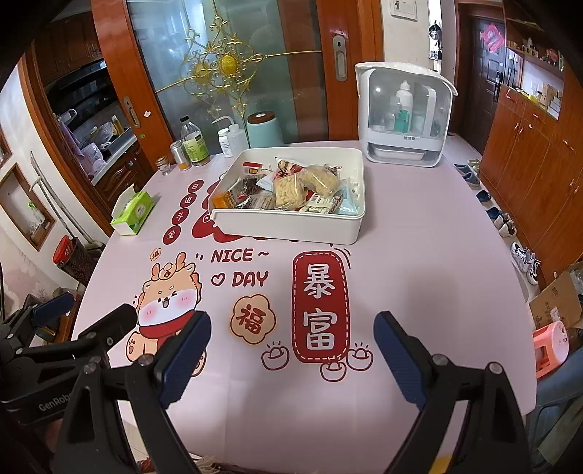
The bin at pixel x=287, y=226 is how far from the camera?
Options: 26.6 centimeters | 41.7 centimeters

41.7 centimeters

Tell me how far into the scene the green tissue box at pixel x=132, y=210 sits, measured from the camera.
Options: 478.5 centimeters | 110.1 centimeters | 229.6 centimeters | 52.8 centimeters

52.8 centimeters

What's the z-distance of the surface at x=177, y=326 from the camera?
Options: 37.1 centimeters | 63.7 centimeters

37.1 centimeters

What's the camera depth reading for the snacks at pixel x=292, y=190?
Options: 12.1 centimeters | 6.3 centimeters | 45.3 centimeters | 23.4 centimeters

45.3 centimeters

Let me know the depth of the surface at x=112, y=181.
Options: 115.4 centimeters | 57.7 centimeters | 230.8 centimeters

115.4 centimeters

What's the depth to the surface at x=373, y=81?
Options: 21.3 centimeters | 40.6 centimeters

40.6 centimeters

Farther one, the surface at x=143, y=243 or the surface at x=289, y=198?
Options: the surface at x=143, y=243 | the surface at x=289, y=198

the surface at x=143, y=243

camera to the surface at x=305, y=309 distance pls
Options: 56.9 centimeters | 36.8 centimeters

36.8 centimeters

